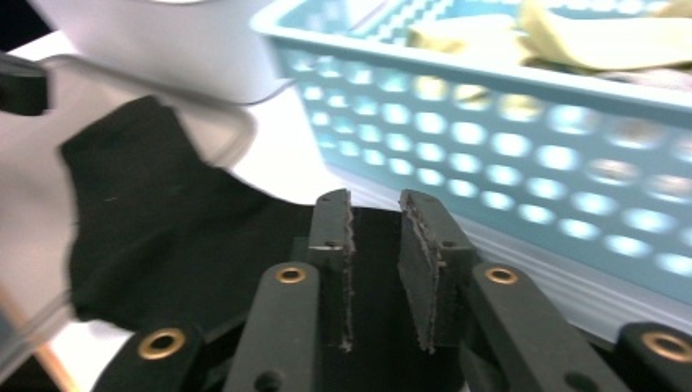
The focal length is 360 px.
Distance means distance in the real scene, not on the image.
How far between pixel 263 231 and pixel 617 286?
0.493ft

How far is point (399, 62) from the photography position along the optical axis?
0.121m

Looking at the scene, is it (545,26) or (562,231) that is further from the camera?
(545,26)

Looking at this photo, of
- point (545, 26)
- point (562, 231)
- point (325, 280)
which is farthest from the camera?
point (545, 26)

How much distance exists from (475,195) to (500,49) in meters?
0.132

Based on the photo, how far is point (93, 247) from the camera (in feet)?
0.582

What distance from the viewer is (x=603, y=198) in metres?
0.115

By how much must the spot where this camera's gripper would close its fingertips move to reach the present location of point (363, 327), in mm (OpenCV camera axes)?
(-2, 45, 27)

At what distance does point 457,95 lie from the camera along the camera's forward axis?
0.119 m

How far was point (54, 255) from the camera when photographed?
193mm

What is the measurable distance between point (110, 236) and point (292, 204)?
0.312 ft

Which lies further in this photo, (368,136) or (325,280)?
(368,136)

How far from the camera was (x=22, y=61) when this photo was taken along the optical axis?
0.186 meters

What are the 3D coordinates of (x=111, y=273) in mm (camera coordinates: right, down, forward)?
(-106, 35, 160)

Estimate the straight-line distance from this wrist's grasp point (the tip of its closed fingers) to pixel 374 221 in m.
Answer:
0.059

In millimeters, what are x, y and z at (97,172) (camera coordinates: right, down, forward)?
(-152, -14, 216)

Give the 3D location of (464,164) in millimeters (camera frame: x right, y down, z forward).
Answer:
(47, -13, 140)

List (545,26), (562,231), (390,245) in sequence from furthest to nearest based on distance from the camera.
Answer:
(545,26)
(390,245)
(562,231)

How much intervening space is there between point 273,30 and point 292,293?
12.1 cm

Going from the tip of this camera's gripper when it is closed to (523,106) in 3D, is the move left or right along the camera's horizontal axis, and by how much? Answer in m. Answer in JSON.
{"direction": "right", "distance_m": 0.046}

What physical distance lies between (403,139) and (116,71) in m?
0.321

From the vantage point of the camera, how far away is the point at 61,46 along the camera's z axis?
16.25 inches

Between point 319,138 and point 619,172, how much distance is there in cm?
13.0

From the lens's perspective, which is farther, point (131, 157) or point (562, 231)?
point (131, 157)

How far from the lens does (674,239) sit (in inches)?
4.33

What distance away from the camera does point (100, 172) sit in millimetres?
216

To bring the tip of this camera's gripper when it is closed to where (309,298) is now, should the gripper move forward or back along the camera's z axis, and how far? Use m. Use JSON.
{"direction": "back", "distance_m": 0.050}
